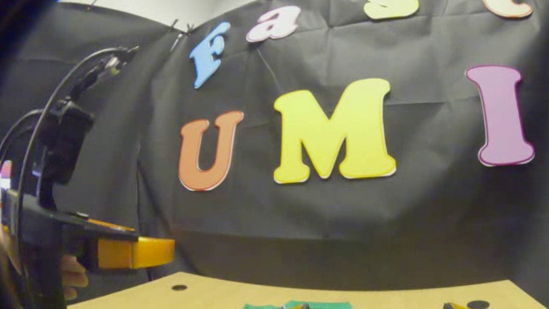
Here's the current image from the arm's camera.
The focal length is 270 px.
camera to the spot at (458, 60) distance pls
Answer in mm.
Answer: 579 millimeters
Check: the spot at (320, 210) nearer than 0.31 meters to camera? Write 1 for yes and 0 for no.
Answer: 0
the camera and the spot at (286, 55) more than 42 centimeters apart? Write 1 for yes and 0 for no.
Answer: 1
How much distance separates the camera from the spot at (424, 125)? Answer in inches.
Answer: 22.9 inches
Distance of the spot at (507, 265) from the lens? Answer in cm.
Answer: 42.9 centimeters
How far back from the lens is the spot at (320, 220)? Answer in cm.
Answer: 66.9 centimeters
